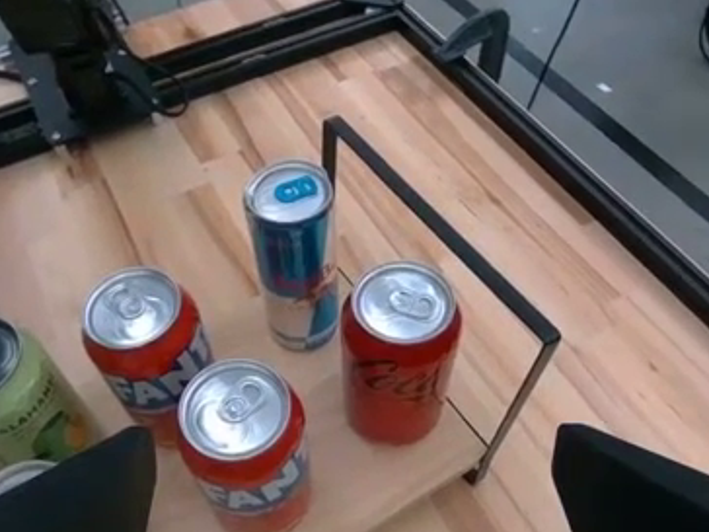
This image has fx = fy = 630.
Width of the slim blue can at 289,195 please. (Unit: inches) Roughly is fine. 2in
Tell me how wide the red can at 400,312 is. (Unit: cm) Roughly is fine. 6cm
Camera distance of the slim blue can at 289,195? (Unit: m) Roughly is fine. 0.37m
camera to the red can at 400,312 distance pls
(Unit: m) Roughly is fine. 0.33m
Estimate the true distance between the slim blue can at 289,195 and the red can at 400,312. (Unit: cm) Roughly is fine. 10cm
